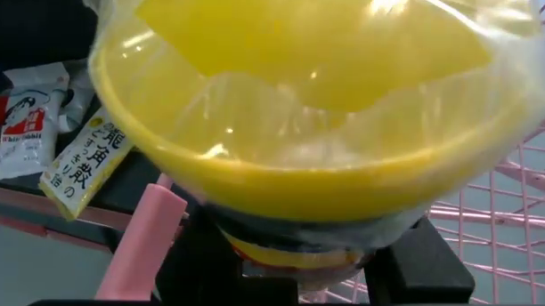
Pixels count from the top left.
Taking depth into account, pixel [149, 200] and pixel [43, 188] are 43 cm apart.
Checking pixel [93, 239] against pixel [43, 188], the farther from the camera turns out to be pixel [93, 239].
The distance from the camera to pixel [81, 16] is 50 cm.
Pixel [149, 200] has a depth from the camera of 16 cm.
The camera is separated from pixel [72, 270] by 93 cm.
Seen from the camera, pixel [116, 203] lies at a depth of 43 cm.
